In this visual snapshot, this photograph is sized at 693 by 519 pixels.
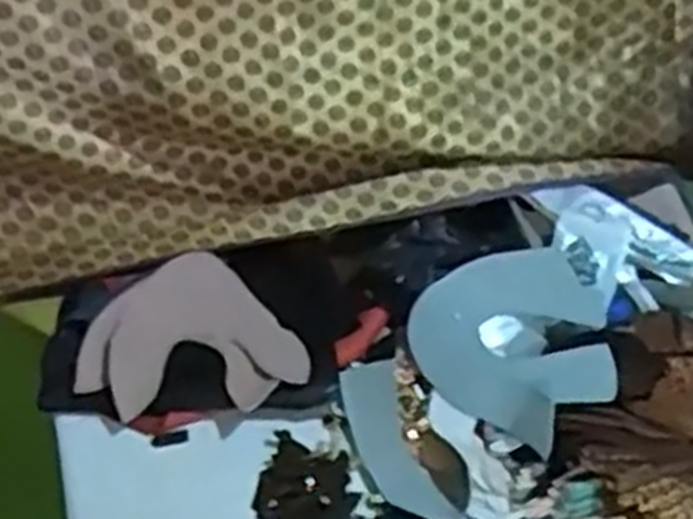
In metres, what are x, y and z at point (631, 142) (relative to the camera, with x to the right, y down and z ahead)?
(0.290, -0.119, 1.072)

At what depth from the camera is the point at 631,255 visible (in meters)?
1.00

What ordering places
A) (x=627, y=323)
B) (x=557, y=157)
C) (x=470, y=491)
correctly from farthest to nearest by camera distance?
(x=557, y=157) > (x=627, y=323) > (x=470, y=491)

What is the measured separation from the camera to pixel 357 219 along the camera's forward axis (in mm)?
1019

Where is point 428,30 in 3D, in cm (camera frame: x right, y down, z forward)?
(7.5, -20.8, 95.5)

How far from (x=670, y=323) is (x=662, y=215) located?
6.06 inches

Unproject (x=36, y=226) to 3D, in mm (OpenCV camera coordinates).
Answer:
(-302, -32, 1023)

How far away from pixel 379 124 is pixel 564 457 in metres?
0.35

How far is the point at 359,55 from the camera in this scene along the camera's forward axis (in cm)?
95.0

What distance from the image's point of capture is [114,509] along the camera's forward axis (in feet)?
2.66

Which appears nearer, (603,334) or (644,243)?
(603,334)

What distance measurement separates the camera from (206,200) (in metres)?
1.04

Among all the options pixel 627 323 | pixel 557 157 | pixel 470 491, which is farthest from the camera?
pixel 557 157

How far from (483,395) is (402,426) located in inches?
2.93

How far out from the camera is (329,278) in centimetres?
101.8

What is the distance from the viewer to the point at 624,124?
1.06 meters

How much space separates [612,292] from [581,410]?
172 millimetres

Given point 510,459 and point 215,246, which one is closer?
point 510,459

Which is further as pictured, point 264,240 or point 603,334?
point 264,240

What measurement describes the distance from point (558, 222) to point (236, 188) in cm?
31.7

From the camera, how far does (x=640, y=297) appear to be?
0.98 meters

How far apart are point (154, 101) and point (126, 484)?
32.8 centimetres

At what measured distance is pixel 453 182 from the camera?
102.8cm
